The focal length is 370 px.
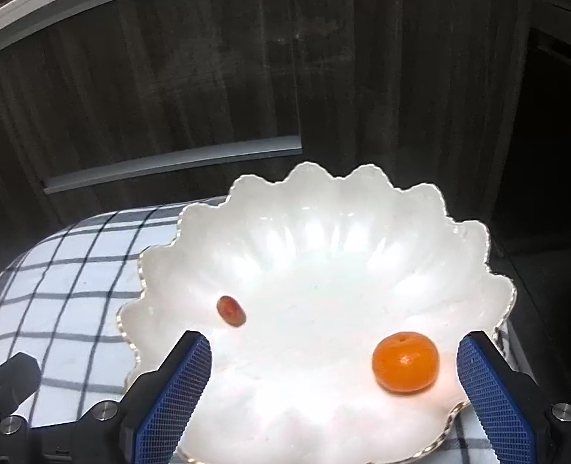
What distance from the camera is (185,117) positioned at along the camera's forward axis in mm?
629

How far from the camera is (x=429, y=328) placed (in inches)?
10.68

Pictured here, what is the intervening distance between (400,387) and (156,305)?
7.75 inches

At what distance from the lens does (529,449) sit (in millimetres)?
55

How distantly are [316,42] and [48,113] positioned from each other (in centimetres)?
52.9

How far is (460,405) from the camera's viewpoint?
0.174 metres

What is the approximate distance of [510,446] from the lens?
2.51 inches

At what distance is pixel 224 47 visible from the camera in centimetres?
54.3

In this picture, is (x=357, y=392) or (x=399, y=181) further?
(x=399, y=181)

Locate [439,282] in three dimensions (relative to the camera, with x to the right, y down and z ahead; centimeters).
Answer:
(12.7, 4.2, 28.6)

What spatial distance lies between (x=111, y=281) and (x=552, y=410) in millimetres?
400

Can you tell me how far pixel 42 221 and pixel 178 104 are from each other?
1.601ft

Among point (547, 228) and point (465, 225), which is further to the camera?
point (547, 228)

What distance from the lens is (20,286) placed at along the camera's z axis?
0.383m

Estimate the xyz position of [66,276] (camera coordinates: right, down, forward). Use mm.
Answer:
(-267, 52, 389)

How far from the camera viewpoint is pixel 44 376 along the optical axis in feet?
0.946

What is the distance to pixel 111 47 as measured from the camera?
52.7 cm

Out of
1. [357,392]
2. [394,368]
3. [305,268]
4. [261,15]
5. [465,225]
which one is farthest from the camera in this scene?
[261,15]

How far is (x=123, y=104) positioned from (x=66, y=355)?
46.5 cm

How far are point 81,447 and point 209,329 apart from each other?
0.809ft

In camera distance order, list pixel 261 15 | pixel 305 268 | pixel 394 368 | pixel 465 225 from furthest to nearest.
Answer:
pixel 261 15
pixel 305 268
pixel 465 225
pixel 394 368

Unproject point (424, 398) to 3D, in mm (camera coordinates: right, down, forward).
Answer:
(92, 115, 221)

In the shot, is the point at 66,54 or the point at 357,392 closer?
the point at 357,392
